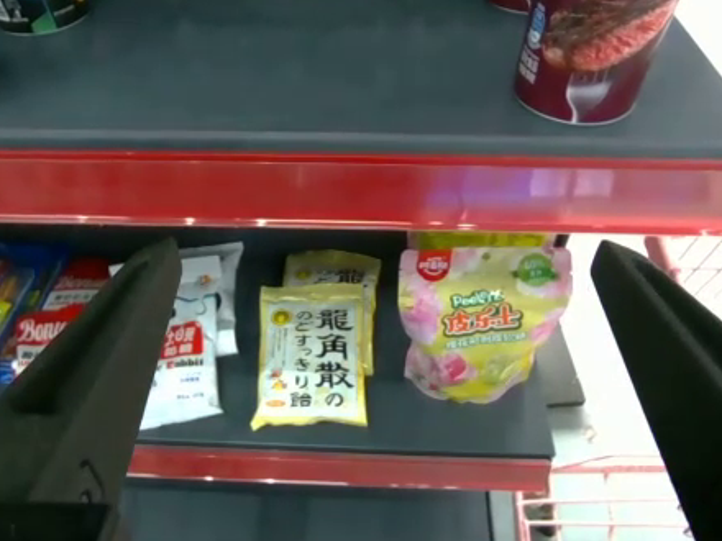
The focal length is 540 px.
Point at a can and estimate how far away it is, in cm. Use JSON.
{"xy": [598, 23], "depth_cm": 24.8}
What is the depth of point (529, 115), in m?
0.288
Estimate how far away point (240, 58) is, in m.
0.343
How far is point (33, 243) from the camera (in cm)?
78.2
